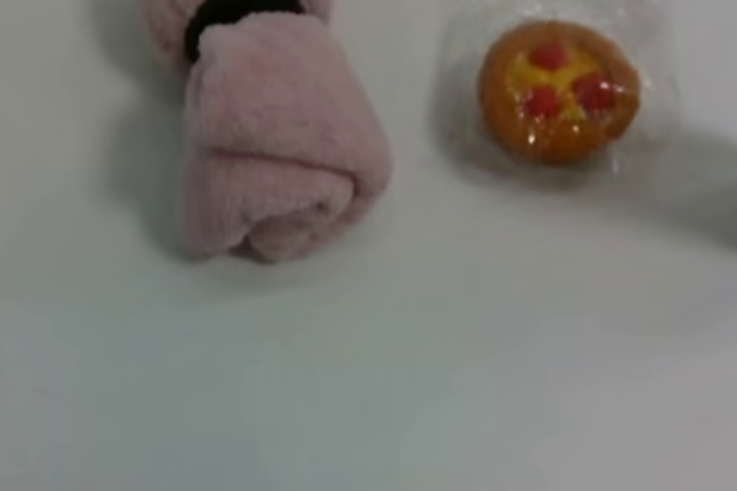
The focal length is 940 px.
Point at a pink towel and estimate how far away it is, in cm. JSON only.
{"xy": [287, 147], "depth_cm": 37.1}
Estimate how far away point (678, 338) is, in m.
0.40
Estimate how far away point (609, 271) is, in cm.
41.8
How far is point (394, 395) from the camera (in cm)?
40.0
